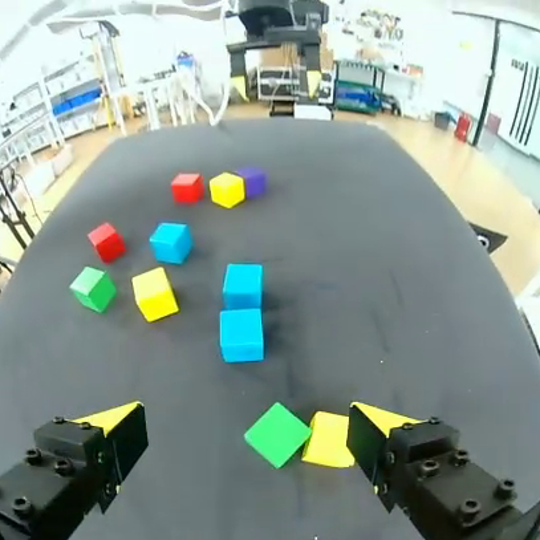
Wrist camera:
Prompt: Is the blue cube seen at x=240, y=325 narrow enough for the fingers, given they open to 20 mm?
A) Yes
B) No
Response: B

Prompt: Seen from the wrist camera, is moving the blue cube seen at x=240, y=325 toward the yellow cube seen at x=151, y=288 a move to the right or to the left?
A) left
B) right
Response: A

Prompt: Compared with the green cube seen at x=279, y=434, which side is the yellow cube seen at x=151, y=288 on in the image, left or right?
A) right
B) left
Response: B

